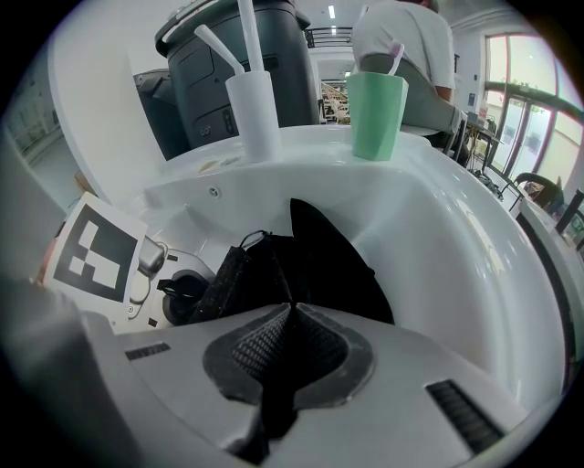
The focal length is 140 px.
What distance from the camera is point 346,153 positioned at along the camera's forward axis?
0.516 feet

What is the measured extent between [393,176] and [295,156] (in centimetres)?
12.2

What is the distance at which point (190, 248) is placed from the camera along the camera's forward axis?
0.247 meters

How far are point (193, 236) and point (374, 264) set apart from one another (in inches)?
13.38

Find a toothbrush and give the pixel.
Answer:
(251,39)

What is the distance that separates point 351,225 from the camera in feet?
0.599

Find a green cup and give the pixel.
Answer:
(373,114)

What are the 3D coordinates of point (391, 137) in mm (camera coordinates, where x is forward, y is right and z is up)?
(112, 104, 105)

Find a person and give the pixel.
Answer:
(401,36)

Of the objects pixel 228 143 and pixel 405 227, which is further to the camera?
pixel 228 143

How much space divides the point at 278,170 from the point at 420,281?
0.190 metres

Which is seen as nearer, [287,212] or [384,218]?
[384,218]

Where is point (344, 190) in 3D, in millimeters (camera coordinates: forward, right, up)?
(156, 60, 53)

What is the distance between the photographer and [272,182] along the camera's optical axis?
0.575 feet

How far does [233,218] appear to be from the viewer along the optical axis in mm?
236

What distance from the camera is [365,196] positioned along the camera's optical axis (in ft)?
0.502

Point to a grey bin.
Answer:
(205,80)

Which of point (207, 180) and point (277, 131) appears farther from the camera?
point (207, 180)

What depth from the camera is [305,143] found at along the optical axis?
19.0 cm

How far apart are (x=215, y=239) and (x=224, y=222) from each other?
53 mm

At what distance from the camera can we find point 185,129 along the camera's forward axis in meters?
0.400
